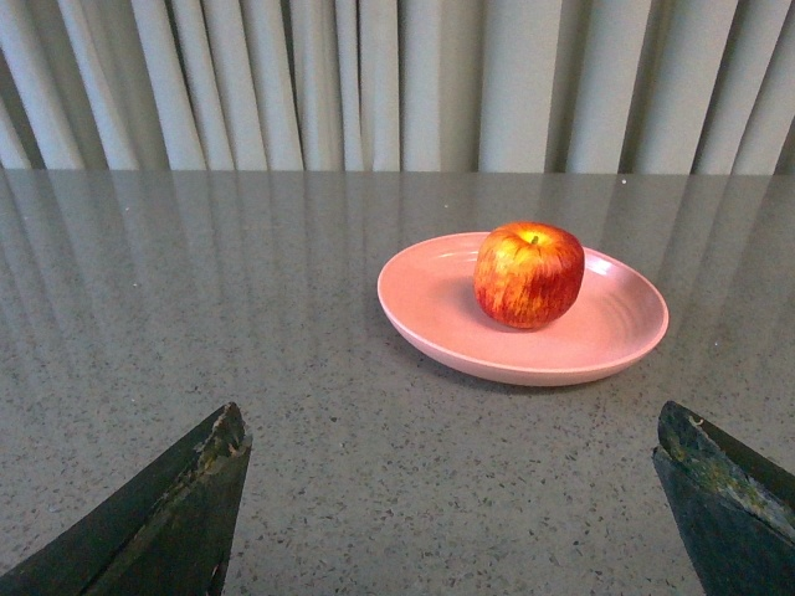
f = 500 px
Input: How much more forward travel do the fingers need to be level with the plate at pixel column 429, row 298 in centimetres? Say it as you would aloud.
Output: Twenty-four centimetres
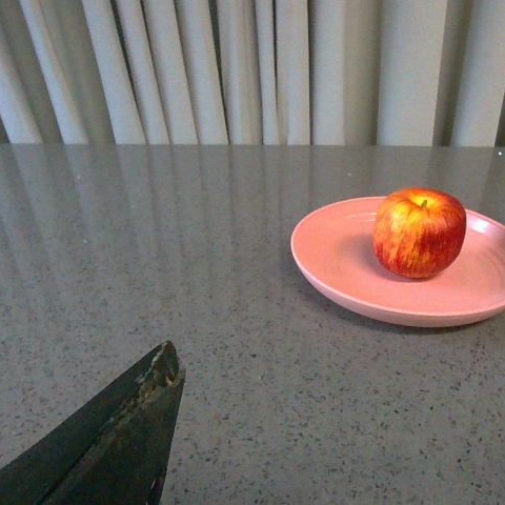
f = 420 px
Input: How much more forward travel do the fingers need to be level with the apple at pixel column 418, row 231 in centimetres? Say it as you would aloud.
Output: Nineteen centimetres
